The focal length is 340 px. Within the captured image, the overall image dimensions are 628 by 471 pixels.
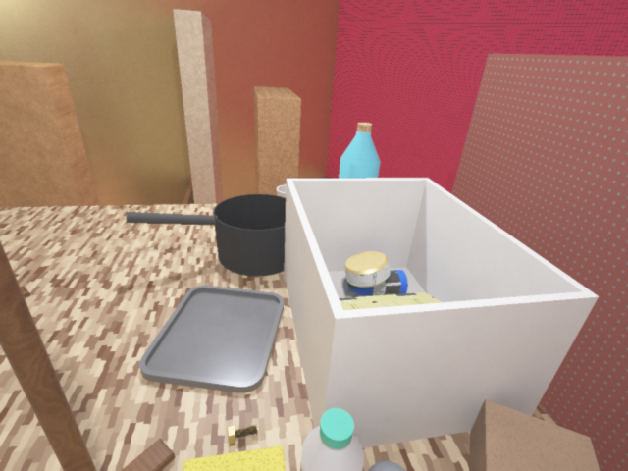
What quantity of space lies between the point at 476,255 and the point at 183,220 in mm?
557

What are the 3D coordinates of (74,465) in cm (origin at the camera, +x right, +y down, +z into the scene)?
(-21.4, 20.5, 30.7)

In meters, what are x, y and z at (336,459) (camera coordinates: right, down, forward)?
(0.019, 0.198, 0.303)

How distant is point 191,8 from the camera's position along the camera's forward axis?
7.779ft

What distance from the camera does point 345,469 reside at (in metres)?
0.305

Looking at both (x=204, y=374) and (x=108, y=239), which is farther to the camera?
(x=108, y=239)

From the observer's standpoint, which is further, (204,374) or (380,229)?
(380,229)

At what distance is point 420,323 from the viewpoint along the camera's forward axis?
347 mm

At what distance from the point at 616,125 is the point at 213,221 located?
0.844m

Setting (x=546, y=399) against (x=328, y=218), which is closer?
(x=328, y=218)

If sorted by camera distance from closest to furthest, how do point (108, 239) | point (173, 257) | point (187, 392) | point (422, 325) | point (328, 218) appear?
point (422, 325) < point (187, 392) < point (328, 218) < point (173, 257) < point (108, 239)

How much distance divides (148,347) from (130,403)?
3.48 inches

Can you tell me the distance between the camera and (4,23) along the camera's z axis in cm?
175.2

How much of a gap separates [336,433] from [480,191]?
0.992 m

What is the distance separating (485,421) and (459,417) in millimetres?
45

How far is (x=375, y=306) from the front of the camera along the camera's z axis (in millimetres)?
546

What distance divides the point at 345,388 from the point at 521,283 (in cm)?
28.8

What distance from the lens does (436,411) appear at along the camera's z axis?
1.404 ft

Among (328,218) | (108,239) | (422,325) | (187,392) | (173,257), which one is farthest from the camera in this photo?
(108,239)

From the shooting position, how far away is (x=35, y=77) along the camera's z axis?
1.119 metres

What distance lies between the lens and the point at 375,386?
0.381m

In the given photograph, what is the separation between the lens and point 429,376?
391mm

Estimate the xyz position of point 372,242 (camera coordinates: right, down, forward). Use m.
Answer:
(0.130, 0.016, 0.764)
